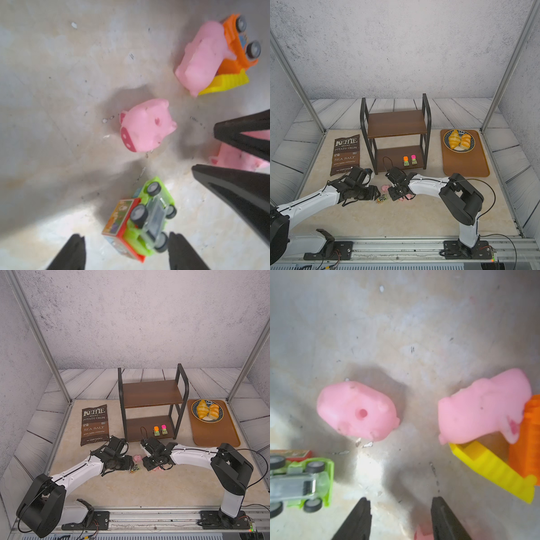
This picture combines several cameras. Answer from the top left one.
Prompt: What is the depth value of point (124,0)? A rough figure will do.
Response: The camera is 5 inches from point (124,0).

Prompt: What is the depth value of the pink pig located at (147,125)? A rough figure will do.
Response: The camera is 5 inches from the pink pig located at (147,125).

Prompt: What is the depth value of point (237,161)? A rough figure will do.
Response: The camera is 7 inches from point (237,161).

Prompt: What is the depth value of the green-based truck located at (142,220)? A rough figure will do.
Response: The camera is 4 inches from the green-based truck located at (142,220).

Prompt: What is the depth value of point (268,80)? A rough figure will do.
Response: The camera is 8 inches from point (268,80).

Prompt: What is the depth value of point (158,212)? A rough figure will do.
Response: The camera is 5 inches from point (158,212).

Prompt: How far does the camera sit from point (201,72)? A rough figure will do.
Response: Maybe 5 inches.

